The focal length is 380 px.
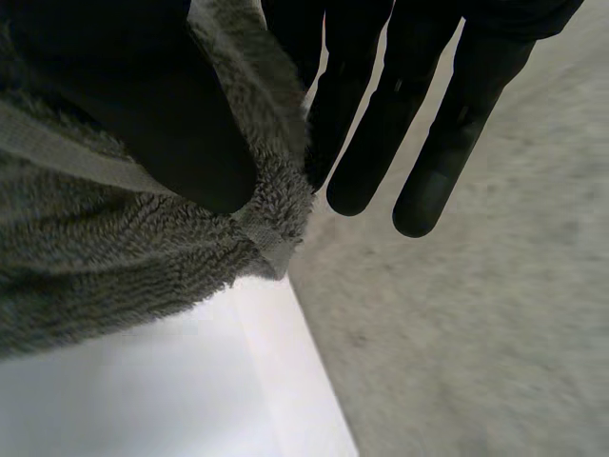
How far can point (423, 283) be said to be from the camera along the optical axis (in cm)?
55.4

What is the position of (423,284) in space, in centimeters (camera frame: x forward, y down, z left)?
(55.4, 8.7, -18.1)

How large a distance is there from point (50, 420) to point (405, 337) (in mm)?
443

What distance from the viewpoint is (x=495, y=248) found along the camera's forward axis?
51.5cm

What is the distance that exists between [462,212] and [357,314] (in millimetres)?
223

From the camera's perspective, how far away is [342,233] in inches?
25.06

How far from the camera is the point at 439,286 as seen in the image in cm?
54.3

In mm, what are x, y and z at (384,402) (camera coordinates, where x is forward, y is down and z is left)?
(549, 260, -123)

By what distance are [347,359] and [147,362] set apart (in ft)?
1.119

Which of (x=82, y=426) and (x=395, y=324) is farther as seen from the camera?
(x=395, y=324)

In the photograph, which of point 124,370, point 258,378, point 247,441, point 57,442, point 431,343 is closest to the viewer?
point 57,442

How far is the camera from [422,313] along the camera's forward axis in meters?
0.547

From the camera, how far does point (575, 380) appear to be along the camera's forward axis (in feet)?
1.459

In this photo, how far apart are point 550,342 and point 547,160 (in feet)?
0.782

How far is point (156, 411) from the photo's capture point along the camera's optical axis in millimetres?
319

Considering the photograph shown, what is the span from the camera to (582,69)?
50.3 cm

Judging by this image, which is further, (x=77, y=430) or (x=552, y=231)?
(x=552, y=231)
